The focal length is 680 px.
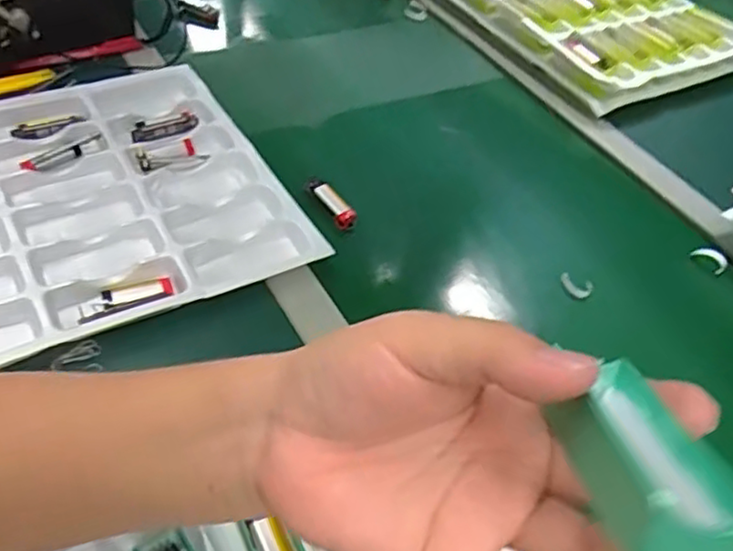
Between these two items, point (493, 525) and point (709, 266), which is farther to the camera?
point (709, 266)

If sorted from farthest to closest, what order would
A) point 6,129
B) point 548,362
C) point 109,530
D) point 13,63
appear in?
point 13,63, point 6,129, point 109,530, point 548,362

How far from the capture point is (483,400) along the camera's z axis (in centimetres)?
24.5

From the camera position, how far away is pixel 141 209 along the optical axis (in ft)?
1.929

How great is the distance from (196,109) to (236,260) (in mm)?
203

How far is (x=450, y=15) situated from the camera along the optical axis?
97.5 centimetres

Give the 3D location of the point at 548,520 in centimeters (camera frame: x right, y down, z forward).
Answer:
(5.9, 8.0, 22.7)

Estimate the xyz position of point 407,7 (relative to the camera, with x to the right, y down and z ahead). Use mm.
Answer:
(59, -395, 997)

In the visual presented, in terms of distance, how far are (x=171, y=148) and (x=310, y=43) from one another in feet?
1.130

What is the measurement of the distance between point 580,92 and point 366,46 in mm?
298

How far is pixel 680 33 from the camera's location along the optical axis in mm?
942

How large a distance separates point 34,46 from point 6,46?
0.035 metres

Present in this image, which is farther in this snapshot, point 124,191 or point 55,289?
point 124,191

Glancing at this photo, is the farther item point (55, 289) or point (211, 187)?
point (211, 187)

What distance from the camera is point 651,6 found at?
990mm

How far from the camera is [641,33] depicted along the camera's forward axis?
93.0 cm

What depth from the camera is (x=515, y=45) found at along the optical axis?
90.4 cm

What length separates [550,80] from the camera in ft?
2.892

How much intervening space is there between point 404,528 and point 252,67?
805mm

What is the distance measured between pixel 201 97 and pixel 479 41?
0.415 meters

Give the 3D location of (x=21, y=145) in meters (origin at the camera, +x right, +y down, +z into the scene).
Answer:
(-0.331, -0.125, 0.633)

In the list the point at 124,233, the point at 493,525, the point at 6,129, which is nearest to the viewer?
the point at 493,525

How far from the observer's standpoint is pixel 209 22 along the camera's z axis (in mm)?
897
